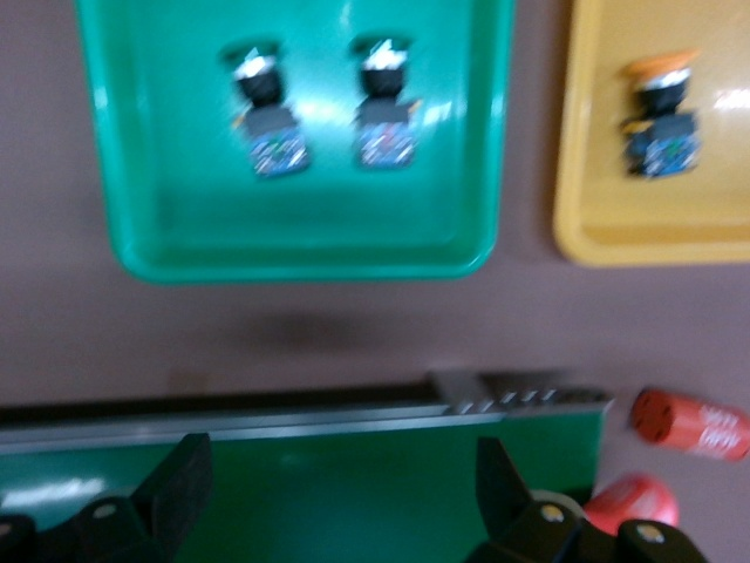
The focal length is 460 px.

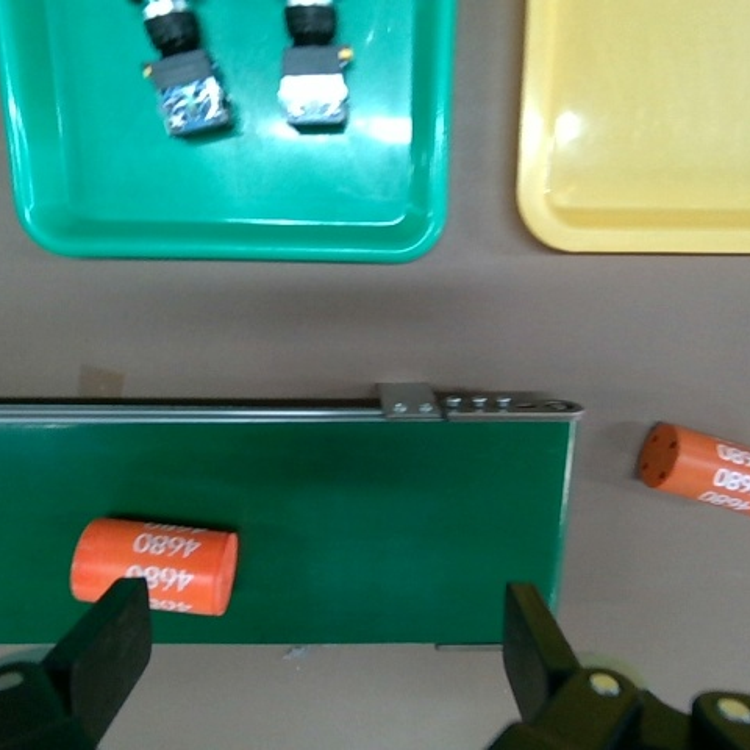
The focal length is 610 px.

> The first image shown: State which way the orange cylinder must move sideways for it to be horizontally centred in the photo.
left
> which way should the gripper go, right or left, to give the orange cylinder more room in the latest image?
right
